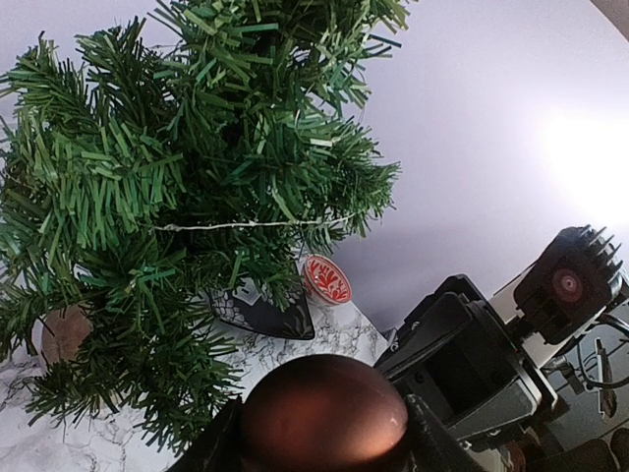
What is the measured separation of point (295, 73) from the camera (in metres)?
0.11

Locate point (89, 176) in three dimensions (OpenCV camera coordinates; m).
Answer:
(-0.073, -0.021, 0.086)

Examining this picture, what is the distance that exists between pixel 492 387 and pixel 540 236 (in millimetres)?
628

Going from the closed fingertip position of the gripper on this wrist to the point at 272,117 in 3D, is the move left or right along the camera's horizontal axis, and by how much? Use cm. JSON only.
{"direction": "left", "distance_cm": 1.8}

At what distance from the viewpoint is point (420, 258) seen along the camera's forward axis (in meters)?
0.75

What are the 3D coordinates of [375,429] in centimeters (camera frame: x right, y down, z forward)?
(1.3, 4.2, 6.7)

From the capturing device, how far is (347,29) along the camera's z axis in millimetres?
100

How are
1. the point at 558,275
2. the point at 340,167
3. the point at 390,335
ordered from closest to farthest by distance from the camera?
1. the point at 558,275
2. the point at 340,167
3. the point at 390,335

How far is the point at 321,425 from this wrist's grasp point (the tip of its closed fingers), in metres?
0.03

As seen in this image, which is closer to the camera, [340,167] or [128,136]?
[128,136]

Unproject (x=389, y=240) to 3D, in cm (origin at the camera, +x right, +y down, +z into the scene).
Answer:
(16.1, -0.5, 76.8)

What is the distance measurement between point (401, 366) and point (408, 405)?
62mm

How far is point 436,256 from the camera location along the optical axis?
731 millimetres

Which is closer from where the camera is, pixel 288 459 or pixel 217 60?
pixel 288 459

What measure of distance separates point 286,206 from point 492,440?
0.17 meters

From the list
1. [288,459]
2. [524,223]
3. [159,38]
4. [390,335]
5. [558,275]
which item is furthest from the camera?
[390,335]

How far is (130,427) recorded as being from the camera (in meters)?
0.26

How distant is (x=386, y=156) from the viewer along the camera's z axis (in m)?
0.73

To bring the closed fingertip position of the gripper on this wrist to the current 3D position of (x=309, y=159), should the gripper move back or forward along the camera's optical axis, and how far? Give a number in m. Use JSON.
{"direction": "forward", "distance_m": 0.023}

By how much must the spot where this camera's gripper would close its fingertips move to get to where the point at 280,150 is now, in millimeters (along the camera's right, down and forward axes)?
(-16, -86, 24)

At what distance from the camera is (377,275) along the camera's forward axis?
79.5 centimetres

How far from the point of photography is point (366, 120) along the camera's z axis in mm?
733

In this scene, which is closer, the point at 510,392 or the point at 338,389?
the point at 338,389

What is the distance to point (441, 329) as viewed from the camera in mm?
153

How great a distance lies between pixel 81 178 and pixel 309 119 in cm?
8.1

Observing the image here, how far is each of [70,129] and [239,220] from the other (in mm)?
89

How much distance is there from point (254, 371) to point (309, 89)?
0.41 meters
